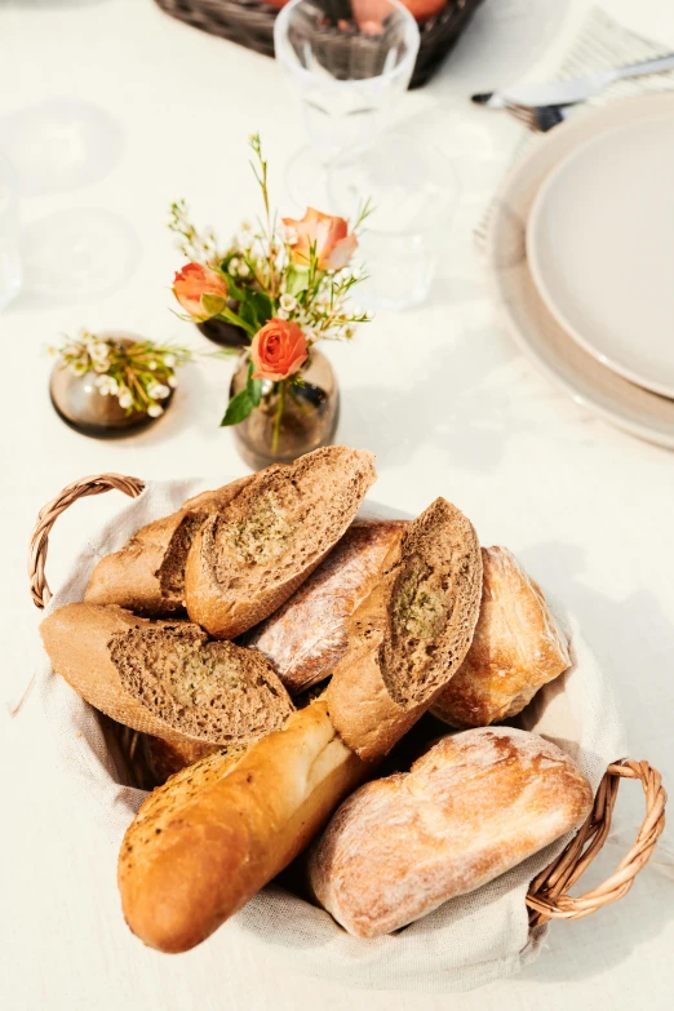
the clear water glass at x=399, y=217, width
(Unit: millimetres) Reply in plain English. I'd put it at 81 millimetres.
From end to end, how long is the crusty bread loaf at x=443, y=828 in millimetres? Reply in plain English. It measures roughly 145 millimetres.
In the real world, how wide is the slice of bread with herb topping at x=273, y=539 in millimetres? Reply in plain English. Roughly 60 millimetres.
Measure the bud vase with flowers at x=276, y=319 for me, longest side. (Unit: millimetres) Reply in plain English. I'd put the bud vase with flowers at x=276, y=319 at 189 millimetres.
